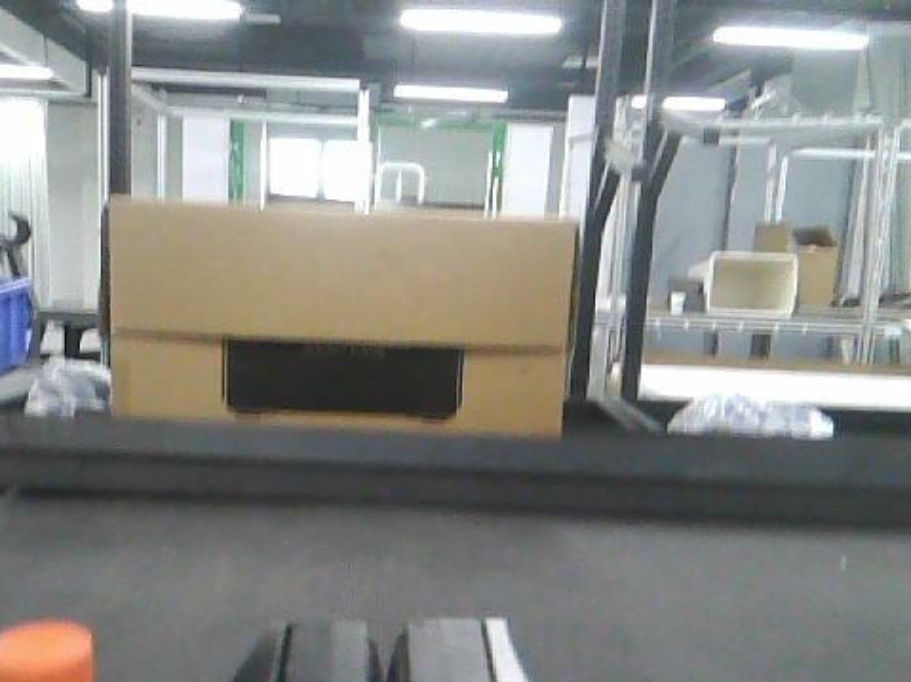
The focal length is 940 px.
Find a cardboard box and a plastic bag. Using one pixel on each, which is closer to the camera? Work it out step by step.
Cardboard box: at (396, 322), depth ~ 95.0 cm
Plastic bag: at (725, 413), depth ~ 174.1 cm
Compare the depths: 95.0 < 174.1
Closer to the camera: cardboard box
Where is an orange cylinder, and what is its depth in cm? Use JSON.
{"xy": [40, 663], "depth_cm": 41.6}
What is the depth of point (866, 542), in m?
0.903
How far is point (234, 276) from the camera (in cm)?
94.0
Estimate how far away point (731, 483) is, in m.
0.945
